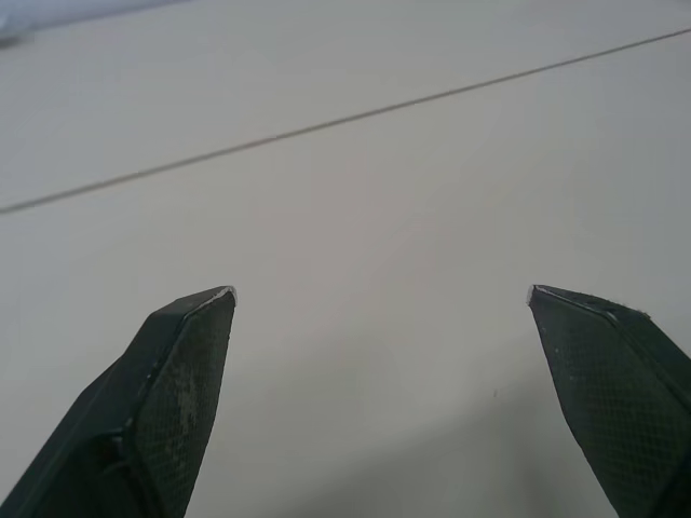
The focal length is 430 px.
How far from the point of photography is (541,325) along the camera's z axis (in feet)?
0.32

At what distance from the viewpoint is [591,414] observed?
0.255 ft

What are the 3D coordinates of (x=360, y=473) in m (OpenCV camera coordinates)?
(0.003, 0.055, 0.109)

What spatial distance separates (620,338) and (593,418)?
18 millimetres

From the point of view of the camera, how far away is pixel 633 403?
2.60 inches

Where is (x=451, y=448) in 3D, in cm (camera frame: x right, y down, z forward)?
(2.7, 5.0, 11.1)

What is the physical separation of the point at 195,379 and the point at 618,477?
0.238 feet

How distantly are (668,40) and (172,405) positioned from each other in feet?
1.25

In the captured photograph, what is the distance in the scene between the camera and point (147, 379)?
0.198ft

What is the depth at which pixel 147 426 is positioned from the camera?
58mm

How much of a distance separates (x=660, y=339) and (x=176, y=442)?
0.08 m

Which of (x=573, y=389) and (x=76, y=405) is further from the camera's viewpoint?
(x=573, y=389)

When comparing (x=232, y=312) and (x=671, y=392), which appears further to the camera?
(x=232, y=312)

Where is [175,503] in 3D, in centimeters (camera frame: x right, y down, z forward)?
(-2.7, 3.8, 6.5)

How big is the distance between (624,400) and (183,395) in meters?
0.07

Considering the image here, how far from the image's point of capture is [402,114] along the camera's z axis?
26.6 centimetres

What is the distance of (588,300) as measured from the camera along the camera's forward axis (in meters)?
0.08

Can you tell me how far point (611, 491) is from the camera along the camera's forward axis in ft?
0.24

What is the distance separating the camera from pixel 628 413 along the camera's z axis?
67 millimetres

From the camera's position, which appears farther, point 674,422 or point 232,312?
point 232,312
